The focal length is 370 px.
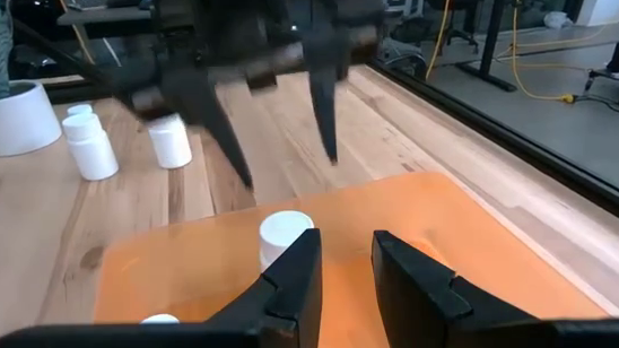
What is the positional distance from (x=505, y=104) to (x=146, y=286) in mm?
2923

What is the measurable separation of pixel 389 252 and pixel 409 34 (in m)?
3.767

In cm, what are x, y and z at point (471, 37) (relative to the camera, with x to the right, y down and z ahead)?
(160.6, -134.8, 360.2)

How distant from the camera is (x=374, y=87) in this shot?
0.648 m

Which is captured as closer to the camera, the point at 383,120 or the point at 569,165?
the point at 569,165

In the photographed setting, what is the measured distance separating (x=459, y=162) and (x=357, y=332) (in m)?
0.264

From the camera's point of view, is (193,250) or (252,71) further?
(193,250)

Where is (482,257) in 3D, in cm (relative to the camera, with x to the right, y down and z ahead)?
(13.1, 6.3, 27.2)

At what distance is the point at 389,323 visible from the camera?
87mm

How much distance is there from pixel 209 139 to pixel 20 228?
22.6 centimetres

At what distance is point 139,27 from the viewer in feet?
3.522

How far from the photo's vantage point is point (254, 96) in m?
0.629

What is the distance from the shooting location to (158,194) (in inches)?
15.46

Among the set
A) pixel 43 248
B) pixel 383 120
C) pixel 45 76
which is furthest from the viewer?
pixel 45 76

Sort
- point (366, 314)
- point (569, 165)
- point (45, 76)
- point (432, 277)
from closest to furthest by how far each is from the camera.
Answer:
point (432, 277) → point (366, 314) → point (569, 165) → point (45, 76)

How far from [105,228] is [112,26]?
3.053 feet

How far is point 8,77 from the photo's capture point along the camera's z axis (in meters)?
0.473

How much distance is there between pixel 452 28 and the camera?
3606mm

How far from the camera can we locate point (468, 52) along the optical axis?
11.641 feet

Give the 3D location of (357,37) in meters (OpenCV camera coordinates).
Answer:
(0.031, -0.088, 0.238)

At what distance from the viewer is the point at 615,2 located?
4020mm

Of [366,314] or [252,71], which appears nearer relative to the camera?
[252,71]

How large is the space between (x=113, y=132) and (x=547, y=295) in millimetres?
542
